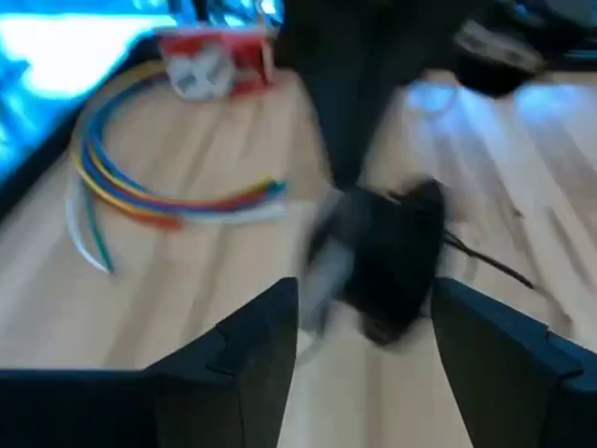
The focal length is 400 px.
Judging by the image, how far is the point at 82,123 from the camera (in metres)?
0.45

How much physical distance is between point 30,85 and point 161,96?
8.354 ft

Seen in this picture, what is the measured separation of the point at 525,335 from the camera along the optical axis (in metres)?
0.07

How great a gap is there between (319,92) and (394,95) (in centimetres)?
2.9

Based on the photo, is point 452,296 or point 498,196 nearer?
point 452,296

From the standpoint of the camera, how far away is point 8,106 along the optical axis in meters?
2.33

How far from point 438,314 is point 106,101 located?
0.50 m

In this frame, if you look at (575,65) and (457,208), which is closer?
(457,208)

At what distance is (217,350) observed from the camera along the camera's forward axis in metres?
0.07

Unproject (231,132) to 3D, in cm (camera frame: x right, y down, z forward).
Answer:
(-7.3, -10.2, 45.3)

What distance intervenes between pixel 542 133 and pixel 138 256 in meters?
0.42

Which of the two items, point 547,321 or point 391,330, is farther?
point 547,321

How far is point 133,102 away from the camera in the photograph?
514 millimetres

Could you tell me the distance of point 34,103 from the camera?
7.676 feet

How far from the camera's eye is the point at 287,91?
0.52 metres

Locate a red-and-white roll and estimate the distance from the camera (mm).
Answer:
[215, 62], 485 mm

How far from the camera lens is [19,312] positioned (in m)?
0.29

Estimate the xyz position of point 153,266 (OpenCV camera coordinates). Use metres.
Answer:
(-0.111, 0.033, 0.316)
